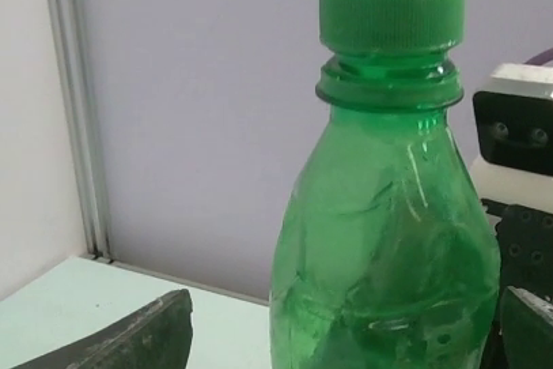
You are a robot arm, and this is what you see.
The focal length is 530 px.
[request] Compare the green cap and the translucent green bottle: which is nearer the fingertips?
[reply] The translucent green bottle, it's closer.
